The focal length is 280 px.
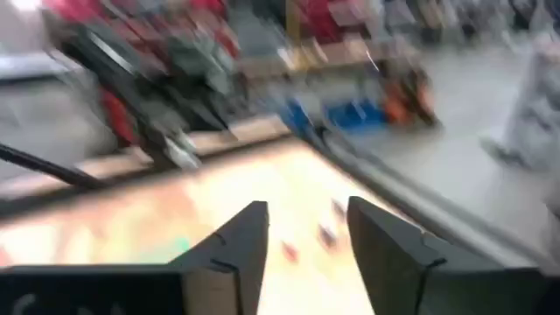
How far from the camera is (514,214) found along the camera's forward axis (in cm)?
160.2

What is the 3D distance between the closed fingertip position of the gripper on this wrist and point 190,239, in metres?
0.41

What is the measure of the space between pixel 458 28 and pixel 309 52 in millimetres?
3106

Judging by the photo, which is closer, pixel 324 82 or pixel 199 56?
pixel 199 56

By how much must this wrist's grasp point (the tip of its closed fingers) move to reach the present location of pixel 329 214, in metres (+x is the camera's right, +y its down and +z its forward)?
(0.073, 0.081, 0.388)

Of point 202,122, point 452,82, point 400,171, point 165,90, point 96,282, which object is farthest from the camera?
point 452,82

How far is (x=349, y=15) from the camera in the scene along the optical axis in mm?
2976

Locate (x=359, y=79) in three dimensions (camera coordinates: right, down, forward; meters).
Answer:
(0.871, -0.891, 3.182)

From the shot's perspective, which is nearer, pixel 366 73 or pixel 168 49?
pixel 168 49

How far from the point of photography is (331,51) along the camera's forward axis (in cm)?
272.0

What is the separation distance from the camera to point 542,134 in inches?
82.29

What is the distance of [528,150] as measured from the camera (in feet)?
7.08

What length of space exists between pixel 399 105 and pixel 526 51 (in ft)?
10.26

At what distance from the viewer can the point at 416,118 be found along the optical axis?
280.5 cm

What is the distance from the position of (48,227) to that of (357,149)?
7.393ft

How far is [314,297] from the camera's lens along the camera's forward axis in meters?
0.36

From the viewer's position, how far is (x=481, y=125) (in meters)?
2.69

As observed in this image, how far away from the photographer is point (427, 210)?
466mm

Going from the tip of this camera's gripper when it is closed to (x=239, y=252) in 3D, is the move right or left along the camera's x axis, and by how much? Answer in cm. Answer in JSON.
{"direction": "left", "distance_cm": 2.0}

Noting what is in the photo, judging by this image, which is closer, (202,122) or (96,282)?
(96,282)

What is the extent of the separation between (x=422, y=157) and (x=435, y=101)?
146.5 cm

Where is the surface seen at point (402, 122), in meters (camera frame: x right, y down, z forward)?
(1.186, -0.347, 2.781)

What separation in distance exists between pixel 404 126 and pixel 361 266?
3007mm

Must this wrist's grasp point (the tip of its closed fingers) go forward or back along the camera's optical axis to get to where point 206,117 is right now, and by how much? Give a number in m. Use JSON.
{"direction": "forward", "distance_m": 0.367}

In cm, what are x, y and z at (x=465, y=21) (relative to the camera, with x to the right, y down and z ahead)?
(278.0, -207.6, 424.3)

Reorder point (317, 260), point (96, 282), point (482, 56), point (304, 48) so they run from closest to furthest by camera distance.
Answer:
1. point (96, 282)
2. point (317, 260)
3. point (304, 48)
4. point (482, 56)

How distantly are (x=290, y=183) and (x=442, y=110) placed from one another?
10.228 feet
